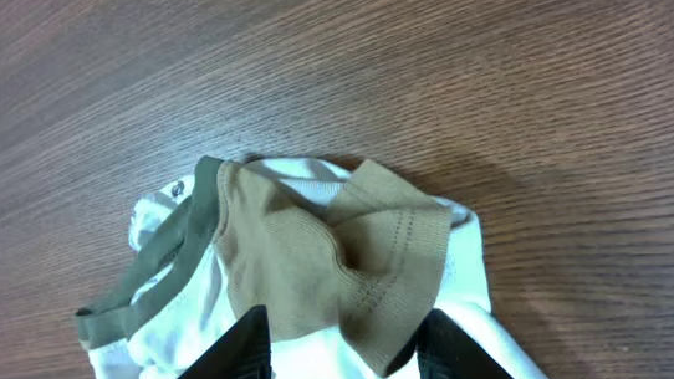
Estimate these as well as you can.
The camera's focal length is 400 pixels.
[request] I'm trying to figure out if the spot at (x=611, y=338) or the spot at (x=209, y=203) is closer to the camera. Which?
[reply] The spot at (x=611, y=338).
[request] How much distance separates the camera from the spot at (x=386, y=46)? Answer in millimeters.
[reply] 163 mm.
[request] Compute the norm of the vector from the spot at (x=381, y=137) to the spot at (x=611, y=338). Answer in millimeters.
[reply] 109 mm.
